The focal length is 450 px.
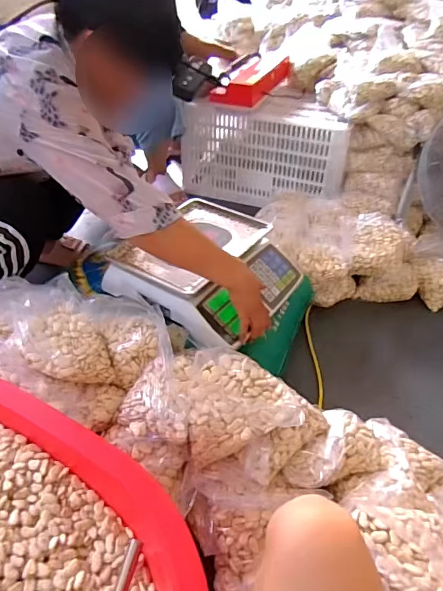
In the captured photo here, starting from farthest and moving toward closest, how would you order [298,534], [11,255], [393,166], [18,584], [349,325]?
[393,166] → [349,325] → [11,255] → [18,584] → [298,534]

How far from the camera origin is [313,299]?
1178 mm

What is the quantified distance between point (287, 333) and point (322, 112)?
809 millimetres

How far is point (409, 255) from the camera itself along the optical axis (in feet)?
4.065

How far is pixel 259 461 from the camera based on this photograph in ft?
2.232

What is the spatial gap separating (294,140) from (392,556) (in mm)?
1212

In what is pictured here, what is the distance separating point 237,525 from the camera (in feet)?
2.265

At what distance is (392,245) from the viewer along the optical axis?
118.2 cm

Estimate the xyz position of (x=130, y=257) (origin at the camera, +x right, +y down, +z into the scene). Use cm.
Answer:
(-19.5, -7.9, 96.2)

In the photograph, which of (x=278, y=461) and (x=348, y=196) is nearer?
(x=278, y=461)

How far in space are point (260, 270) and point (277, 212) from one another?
15.82 inches

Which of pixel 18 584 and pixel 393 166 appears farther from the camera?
pixel 393 166

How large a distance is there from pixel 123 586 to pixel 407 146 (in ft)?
4.450

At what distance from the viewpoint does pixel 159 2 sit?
748 mm

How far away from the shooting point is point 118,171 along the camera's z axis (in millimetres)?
786

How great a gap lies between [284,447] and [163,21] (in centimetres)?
72.6

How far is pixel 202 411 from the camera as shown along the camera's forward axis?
0.701 metres

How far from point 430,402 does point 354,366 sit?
7.09 inches

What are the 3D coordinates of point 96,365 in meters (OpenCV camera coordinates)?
(-0.224, 0.126, 0.798)

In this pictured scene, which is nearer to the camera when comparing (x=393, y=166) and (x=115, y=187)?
(x=115, y=187)

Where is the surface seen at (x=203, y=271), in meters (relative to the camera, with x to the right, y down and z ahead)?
(-0.034, -0.043, 0.830)

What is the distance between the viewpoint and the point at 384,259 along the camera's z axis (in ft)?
3.889

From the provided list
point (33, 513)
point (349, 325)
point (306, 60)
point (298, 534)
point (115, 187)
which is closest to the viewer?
point (298, 534)
